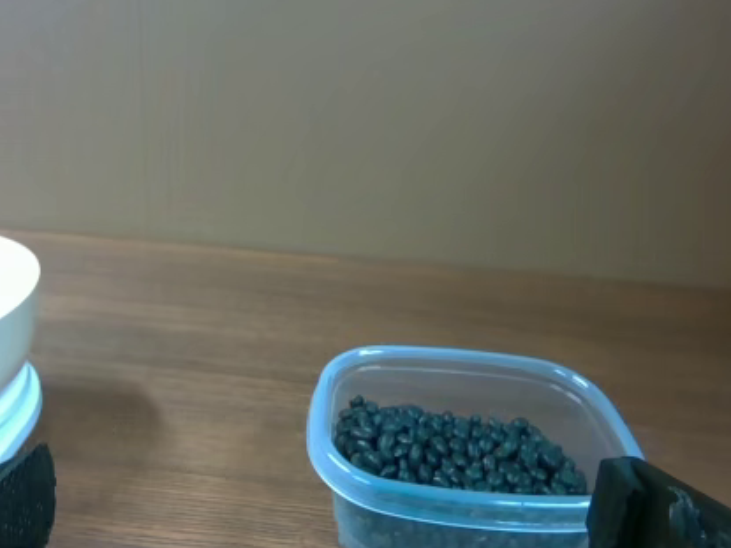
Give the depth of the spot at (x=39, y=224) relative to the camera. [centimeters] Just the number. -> 62.0
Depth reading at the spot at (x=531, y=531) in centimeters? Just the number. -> 24.5
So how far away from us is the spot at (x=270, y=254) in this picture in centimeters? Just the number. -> 61.7
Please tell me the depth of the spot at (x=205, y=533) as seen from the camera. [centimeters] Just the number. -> 29.6
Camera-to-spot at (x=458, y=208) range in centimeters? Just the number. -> 61.3
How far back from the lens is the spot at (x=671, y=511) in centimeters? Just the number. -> 8.0
